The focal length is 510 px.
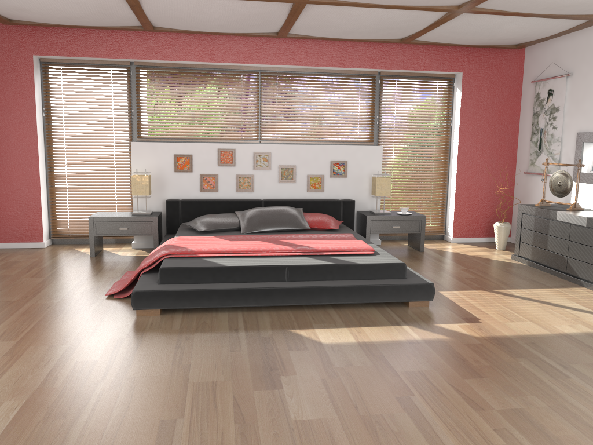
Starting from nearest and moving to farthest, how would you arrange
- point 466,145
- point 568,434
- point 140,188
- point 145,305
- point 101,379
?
point 568,434 → point 101,379 → point 145,305 → point 140,188 → point 466,145

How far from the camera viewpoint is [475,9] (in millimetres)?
4428

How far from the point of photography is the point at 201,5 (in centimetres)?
436

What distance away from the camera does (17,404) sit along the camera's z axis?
91.7 inches

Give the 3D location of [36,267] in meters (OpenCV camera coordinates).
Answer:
(-2.48, 0.43, 4.89)

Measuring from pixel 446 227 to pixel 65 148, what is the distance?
4.78 metres

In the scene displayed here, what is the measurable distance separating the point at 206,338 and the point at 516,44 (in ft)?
16.5

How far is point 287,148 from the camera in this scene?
5961mm

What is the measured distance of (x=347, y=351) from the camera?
3.00 m

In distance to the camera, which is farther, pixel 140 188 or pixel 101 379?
pixel 140 188

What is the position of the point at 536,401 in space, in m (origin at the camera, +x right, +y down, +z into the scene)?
(1.14, 0.85, 2.44)

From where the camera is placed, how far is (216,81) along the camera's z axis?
6060 mm

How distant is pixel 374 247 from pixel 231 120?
8.41ft

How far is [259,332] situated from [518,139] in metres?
4.74

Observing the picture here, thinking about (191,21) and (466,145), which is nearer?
(191,21)

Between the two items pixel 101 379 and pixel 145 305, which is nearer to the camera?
pixel 101 379

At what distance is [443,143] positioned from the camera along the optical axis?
21.6 feet

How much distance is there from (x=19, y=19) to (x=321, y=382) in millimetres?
4782

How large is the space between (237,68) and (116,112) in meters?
1.47

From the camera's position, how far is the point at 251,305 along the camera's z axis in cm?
364

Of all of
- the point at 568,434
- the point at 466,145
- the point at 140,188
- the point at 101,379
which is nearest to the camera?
the point at 568,434

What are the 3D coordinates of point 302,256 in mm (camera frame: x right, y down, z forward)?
(49, 271, 4112)

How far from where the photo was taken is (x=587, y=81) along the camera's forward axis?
5257mm
